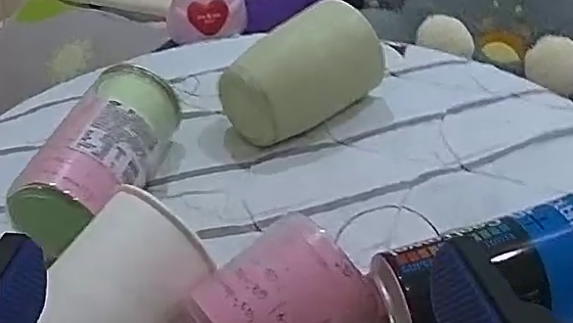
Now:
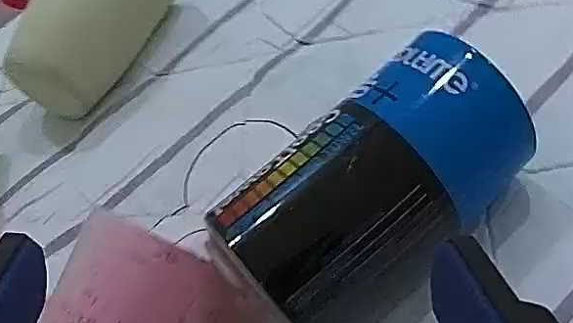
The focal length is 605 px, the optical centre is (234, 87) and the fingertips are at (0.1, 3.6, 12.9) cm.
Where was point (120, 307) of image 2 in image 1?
[292, 291]
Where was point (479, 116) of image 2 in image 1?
out of view
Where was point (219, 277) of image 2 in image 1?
[373, 300]
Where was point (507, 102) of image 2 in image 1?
out of view
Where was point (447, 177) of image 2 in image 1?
[554, 295]
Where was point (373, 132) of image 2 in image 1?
[521, 243]
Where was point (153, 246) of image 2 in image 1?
[335, 257]
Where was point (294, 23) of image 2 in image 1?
[462, 150]
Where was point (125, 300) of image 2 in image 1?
[298, 287]
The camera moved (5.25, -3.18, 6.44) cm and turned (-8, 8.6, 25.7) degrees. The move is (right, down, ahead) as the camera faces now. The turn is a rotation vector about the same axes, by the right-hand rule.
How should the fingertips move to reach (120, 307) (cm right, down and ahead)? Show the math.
Same point in image 1: (292, 291)
Lens distortion: too large to triangulate
Depth ≈ 18.8 cm
Right of the camera ≈ -3.8 cm
Down from the camera ≈ 7.3 cm
From the fingertips = (right, down, depth) − fingertips = (-3.8, 7.3, 18.8) − (0.1, 3.6, 12.9) = (-3.9, 3.7, 5.9) cm
Between the fingers? no
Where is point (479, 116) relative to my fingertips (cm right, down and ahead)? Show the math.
Same point in image 1: out of view, so can't triangulate
Depth ≈ 18.3 cm
Right of the camera ≈ 7.9 cm
Down from the camera ≈ 1.0 cm
From the fingertips = (right, down, depth) − fingertips = (7.9, 1.0, 18.3) − (0.1, 3.6, 12.9) = (7.8, -2.6, 5.4) cm
Between the fingers? no
